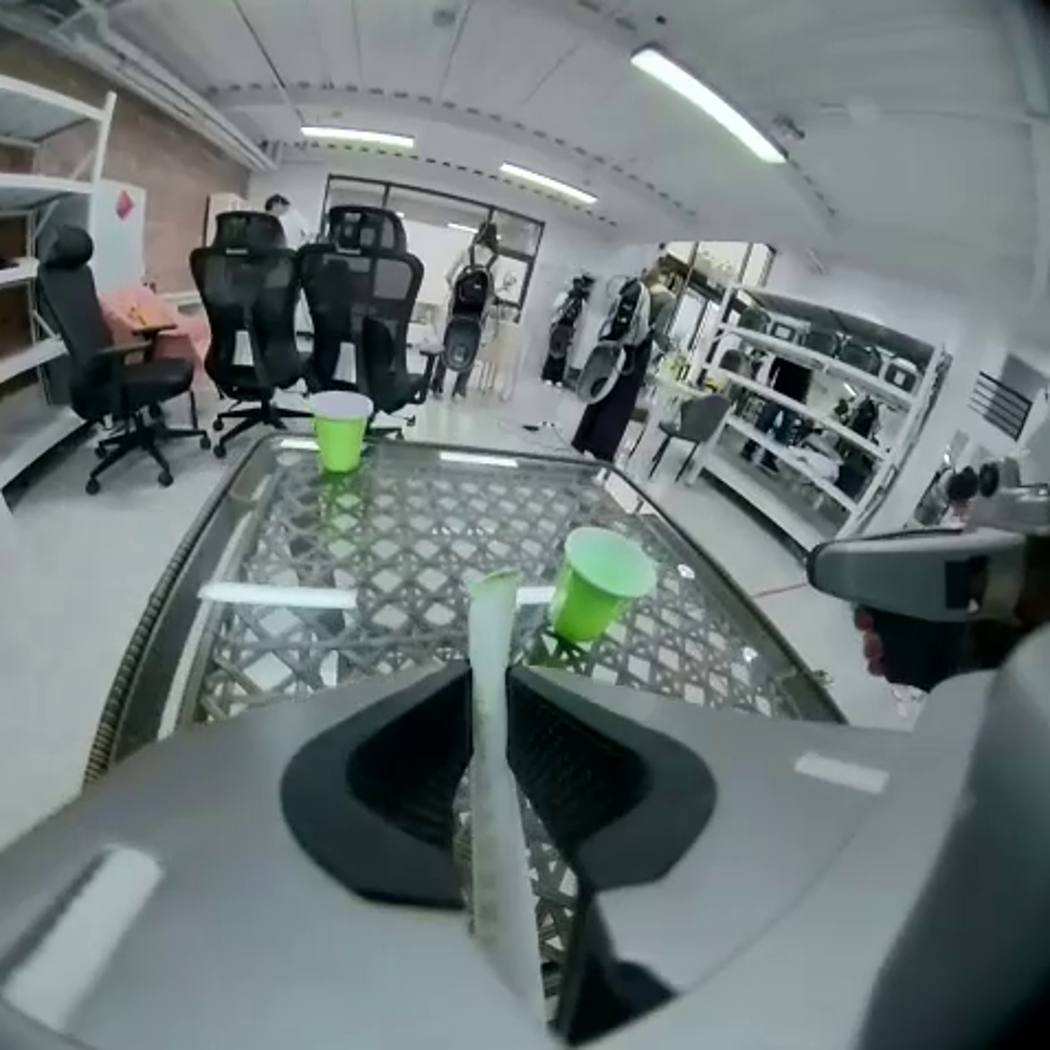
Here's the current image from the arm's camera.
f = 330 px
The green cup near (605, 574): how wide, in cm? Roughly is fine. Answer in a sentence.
The green cup near (605, 574) is roughly 6cm across.

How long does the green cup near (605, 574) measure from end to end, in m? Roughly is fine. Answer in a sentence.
Physically, the green cup near (605, 574) is about 0.09m in length.

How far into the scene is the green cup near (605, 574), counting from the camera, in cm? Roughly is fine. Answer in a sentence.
The green cup near (605, 574) has a depth from the camera of 23cm.

